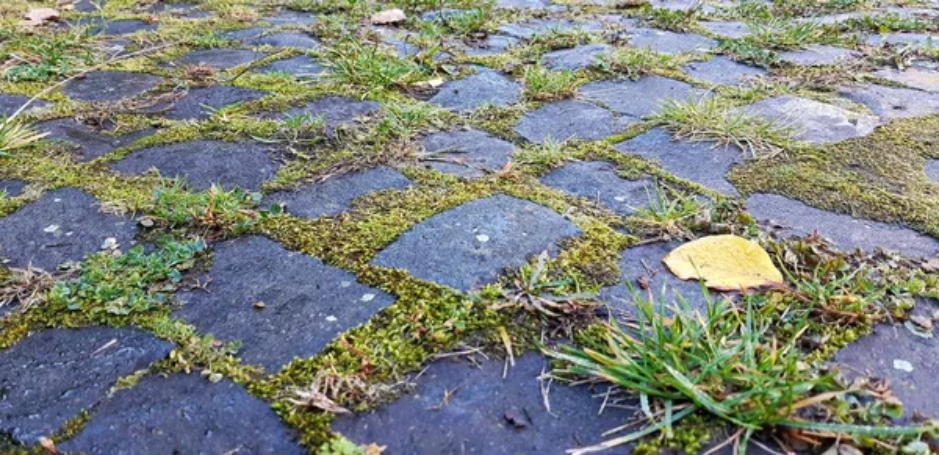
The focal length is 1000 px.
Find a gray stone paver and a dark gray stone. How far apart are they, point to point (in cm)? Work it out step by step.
Gray stone paver: pixel (476, 241), depth ~ 59.2 cm
Dark gray stone: pixel (284, 297), depth ~ 54.3 cm
Offset in the image plane ~ 10.9 cm
Depth offset = 59.2 - 54.3 = 4.9 cm
Distance = sqrt(offset in the image plane**2 + depth offset**2) = sqrt(10.9**2 + 4.9**2) = 12.0 cm
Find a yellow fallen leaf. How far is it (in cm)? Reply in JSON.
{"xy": [725, 263], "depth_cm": 56.4}
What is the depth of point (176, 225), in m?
0.616
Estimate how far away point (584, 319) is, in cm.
52.2
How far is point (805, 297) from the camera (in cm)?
53.2
